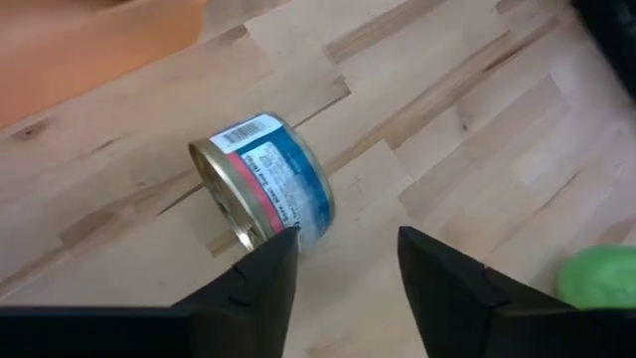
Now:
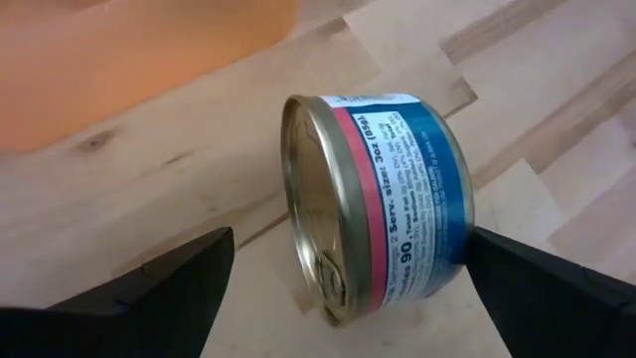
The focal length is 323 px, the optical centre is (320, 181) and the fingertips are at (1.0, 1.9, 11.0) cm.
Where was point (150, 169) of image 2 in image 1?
[83, 153]
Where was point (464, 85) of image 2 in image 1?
[341, 82]
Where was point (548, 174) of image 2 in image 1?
[400, 150]
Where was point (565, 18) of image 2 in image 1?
[424, 27]
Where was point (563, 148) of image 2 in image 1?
[413, 131]
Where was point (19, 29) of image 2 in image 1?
out of view
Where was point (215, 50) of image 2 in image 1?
[133, 53]
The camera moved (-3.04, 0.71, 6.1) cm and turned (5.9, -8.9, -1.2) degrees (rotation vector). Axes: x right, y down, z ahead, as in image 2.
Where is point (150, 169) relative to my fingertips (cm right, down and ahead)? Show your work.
Match in image 1: (83, 153)
Lens distortion: small
Without the rotation = (83, 153) rotated by (-5.9, 8.9, 1.2) degrees = (154, 183)
Shift in y = 183 − 169 = 14 px
Pixels from centre = 183 − 181 = 2 px
Depth = (focal length × move down − pixels from centre × move ahead) / shift = (323 × 0.71 − 2 × 6.1) / 14 = (229.33 − 12.2) / 14 = 217.13 / 14 = 15.5 cm
Right of the camera = (x − centre x) × depth / focal length = (150 − 320) × 15.5 / 323 = -8.2 cm
Down from the camera = (y − centre y) × depth / focal length = (169 − 181) × 15.5 / 323 = -0.6 cm
From the fingertips = (right, down, depth) − fingertips = (-8.2, -0.6, 15.5) − (1.0, 1.9, 11.0) = (-9.2, -2.5, 4.5) cm
Between the fingers? no
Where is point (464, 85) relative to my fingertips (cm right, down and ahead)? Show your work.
Match in image 1: (341, 82)
Lens distortion: small
Without the rotation = (341, 82) rotated by (-5.9, 8.9, 1.2) degrees = (393, 117)
Shift in x = 393 − 464 = -71 px
Pixels from centre = 393 − 320 = 73 px
Depth = (focal length × move right − pixels from centre × move ahead) / shift = (323 × (-3.04) − 73 × 6.1) / (-71) = (-981.92 − 445.3) / (-71) = -1427.22 / (-71) = 20.1 cm
Right of the camera = (x − centre x) × depth / focal length = (464 − 320) × 20.1 / 323 = 9.0 cm
Down from the camera = (y − centre y) × depth / focal length = (85 − 181) × 20.1 / 323 = -6.0 cm
From the fingertips = (right, down, depth) − fingertips = (9.0, -6.0, 20.1) − (1.0, 1.9, 11.0) = (8.0, -7.9, 9.1) cm
Between the fingers? no
